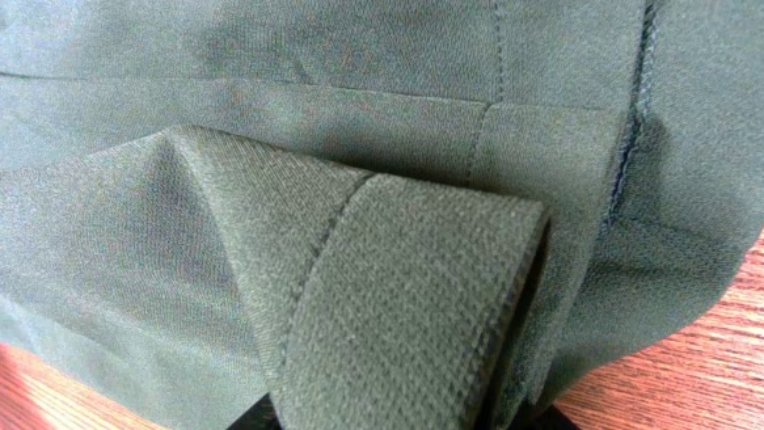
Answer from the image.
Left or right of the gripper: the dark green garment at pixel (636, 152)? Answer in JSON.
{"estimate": "right"}
